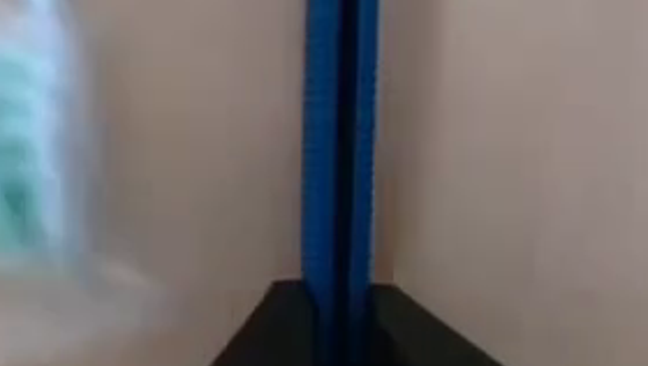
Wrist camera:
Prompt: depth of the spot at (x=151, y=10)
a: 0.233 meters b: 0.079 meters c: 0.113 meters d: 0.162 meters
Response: c

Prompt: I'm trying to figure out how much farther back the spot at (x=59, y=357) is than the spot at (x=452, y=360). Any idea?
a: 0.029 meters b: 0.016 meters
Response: a

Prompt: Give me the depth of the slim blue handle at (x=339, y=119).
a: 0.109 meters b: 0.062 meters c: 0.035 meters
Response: a

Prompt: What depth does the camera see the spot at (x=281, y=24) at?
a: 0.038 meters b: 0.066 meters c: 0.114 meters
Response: c

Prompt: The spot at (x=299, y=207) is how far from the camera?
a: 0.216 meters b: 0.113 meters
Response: b

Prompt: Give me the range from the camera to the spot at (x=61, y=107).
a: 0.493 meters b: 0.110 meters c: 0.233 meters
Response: b

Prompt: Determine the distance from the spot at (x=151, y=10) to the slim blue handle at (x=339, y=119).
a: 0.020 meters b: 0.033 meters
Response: b

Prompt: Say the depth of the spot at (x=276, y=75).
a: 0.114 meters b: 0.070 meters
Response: a

